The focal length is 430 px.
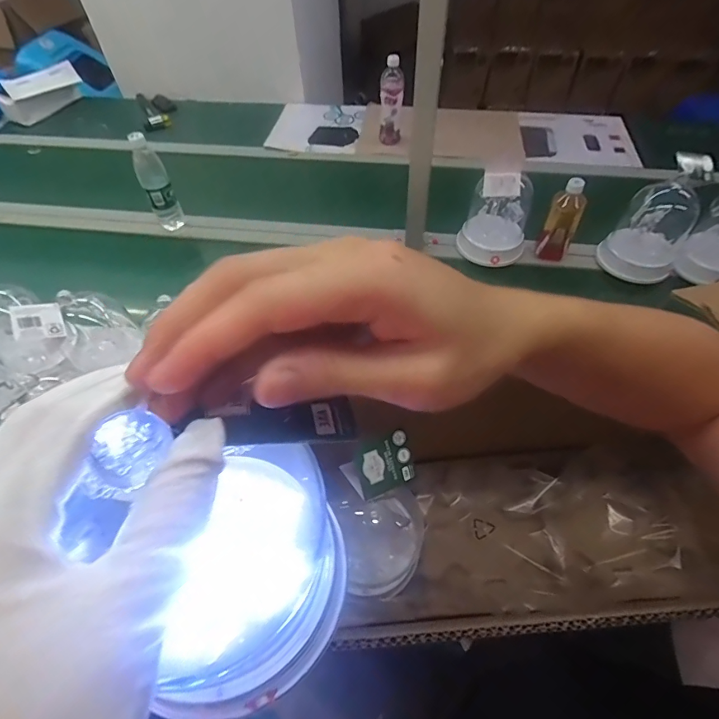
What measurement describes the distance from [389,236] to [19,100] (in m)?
1.344

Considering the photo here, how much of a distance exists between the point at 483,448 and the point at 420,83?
611 mm

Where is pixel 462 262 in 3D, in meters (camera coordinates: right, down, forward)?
(0.238, -0.225, 0.992)

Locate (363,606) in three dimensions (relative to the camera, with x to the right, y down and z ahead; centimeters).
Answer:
(0.4, 29.8, 51.8)

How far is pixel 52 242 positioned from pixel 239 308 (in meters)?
1.355

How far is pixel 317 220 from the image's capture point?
1.437m

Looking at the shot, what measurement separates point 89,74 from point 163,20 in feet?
2.682

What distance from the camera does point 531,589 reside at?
55.3 cm

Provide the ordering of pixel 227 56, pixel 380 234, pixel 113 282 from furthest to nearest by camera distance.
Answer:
1. pixel 227 56
2. pixel 113 282
3. pixel 380 234

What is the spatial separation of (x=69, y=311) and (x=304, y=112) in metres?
1.035

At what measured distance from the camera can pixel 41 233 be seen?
3.832 ft

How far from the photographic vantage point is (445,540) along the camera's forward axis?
612 millimetres

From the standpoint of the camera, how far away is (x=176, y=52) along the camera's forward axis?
1447 millimetres

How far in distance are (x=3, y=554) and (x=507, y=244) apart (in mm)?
977

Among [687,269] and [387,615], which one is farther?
[687,269]

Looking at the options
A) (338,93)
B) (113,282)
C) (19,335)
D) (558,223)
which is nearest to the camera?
(19,335)

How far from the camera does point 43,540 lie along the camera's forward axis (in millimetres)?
120

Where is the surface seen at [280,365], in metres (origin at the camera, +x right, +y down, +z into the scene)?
(-0.027, 0.002, 0.144)

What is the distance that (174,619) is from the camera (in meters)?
0.224

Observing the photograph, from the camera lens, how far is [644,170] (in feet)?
3.766

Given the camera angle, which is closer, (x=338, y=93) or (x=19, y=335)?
(x=19, y=335)

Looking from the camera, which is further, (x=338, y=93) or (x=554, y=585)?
(x=338, y=93)

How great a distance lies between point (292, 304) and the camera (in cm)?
13.6
